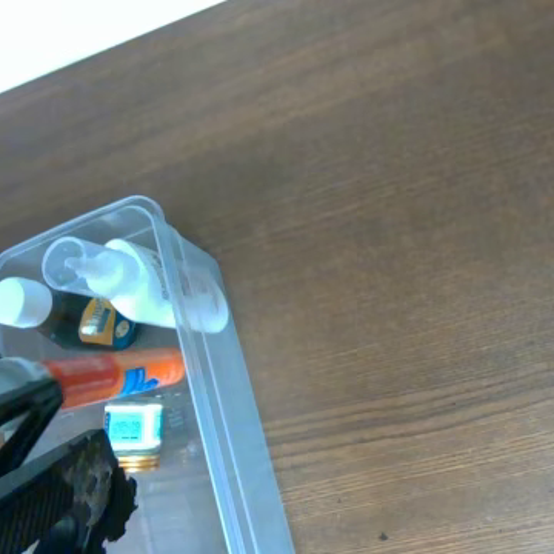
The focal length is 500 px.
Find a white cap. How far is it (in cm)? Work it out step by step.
Position in the image: (20, 302)
Endpoints: (20, 277), (20, 327)
Span in the image = 327 - 277 = 50 px
Real span ≈ 3.1 cm
Distance = focal length * real span / span in the image = 500 * 3.1 / 50 = 31.0 cm
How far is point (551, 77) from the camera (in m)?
0.39
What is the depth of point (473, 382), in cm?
34.9
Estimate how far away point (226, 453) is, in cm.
29.7
